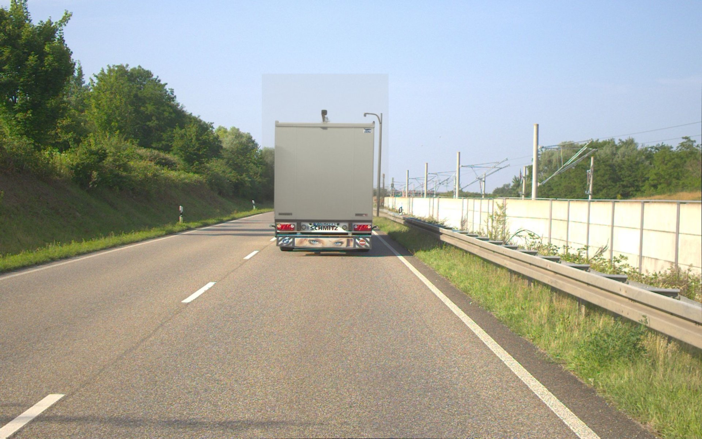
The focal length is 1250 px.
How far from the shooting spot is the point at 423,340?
511 inches

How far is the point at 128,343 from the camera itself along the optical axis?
12497 millimetres

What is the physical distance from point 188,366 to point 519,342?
3676 millimetres

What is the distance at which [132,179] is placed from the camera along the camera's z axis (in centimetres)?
6324

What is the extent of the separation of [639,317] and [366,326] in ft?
13.2

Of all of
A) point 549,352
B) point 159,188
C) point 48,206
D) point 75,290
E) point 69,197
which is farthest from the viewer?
point 159,188

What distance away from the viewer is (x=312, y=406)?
29.2 ft

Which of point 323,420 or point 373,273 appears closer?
point 323,420

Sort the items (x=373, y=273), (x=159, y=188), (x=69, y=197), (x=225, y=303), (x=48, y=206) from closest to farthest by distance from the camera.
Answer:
(x=225, y=303) < (x=373, y=273) < (x=48, y=206) < (x=69, y=197) < (x=159, y=188)

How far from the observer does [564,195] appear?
67.1 metres

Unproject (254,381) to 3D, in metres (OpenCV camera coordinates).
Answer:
(-0.76, 1.33, 10.13)

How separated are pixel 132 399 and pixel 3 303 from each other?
7925mm

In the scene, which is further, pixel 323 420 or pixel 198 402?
pixel 198 402

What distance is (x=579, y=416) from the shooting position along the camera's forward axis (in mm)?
8638

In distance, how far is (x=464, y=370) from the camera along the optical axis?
10824 mm

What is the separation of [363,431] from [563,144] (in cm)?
6797

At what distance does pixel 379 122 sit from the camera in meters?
29.8

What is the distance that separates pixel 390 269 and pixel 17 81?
23.2 meters

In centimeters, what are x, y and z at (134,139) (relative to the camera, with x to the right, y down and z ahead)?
(-1108, -389, 6484)

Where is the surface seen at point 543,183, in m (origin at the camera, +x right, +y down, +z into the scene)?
(11.48, -1.83, 73.86)

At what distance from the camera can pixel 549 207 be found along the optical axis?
6840cm

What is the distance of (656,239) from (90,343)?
3718 cm

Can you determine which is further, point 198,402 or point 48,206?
point 48,206
